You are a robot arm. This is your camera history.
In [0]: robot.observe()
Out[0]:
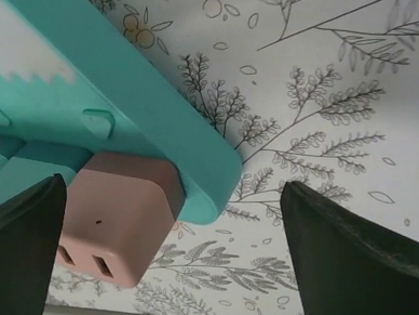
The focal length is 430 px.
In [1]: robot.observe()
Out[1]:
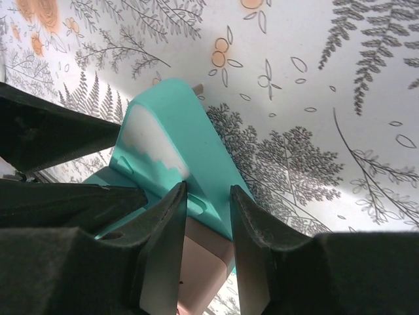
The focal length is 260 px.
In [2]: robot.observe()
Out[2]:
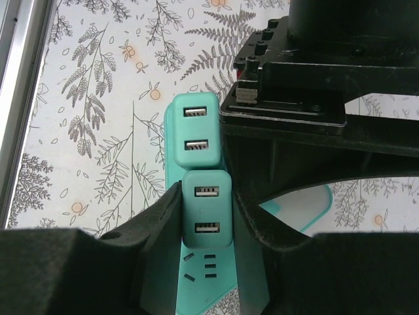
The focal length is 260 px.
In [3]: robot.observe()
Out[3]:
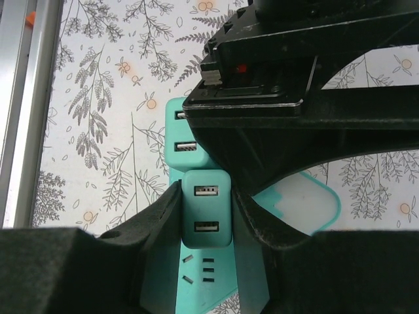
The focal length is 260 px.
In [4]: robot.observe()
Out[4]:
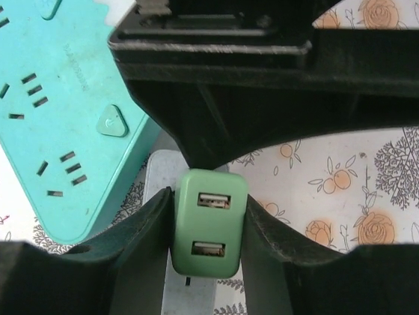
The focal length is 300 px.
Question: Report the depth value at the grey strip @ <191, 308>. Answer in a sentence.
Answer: The estimated depth of the grey strip @ <191, 308> from the camera is 151 mm.

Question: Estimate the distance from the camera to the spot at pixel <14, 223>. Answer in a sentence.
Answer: Measured from the camera, the spot at pixel <14, 223> is 169 mm away.

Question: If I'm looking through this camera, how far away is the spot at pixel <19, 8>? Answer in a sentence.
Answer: As far as I can tell, the spot at pixel <19, 8> is 138 mm from the camera.

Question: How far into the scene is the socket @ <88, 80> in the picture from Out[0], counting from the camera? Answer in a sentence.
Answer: The estimated depth of the socket @ <88, 80> in the picture from Out[0] from the camera is 157 mm.

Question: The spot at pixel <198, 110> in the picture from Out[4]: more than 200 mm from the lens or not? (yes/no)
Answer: no

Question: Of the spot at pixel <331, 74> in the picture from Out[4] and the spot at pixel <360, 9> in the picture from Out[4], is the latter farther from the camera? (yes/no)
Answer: yes

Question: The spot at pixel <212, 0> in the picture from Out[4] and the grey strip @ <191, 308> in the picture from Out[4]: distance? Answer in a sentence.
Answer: The segment joining the spot at pixel <212, 0> in the picture from Out[4] and the grey strip @ <191, 308> in the picture from Out[4] has a length of 140 mm.

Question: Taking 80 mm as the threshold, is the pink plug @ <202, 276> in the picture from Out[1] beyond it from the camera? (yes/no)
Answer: yes

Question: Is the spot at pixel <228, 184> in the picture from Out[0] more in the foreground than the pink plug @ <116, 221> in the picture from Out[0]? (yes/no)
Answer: no

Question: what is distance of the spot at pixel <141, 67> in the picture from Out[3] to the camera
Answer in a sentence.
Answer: The spot at pixel <141, 67> in the picture from Out[3] has a depth from the camera of 230 mm.

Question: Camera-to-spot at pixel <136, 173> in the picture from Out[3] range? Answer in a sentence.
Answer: The spot at pixel <136, 173> in the picture from Out[3] has a depth from the camera of 215 mm.

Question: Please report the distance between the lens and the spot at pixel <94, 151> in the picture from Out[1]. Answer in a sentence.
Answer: Relative to the camera, the spot at pixel <94, 151> in the picture from Out[1] sits at a depth of 189 mm.

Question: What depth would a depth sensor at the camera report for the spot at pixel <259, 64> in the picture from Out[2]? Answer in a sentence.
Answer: Measured from the camera, the spot at pixel <259, 64> in the picture from Out[2] is 104 mm away.

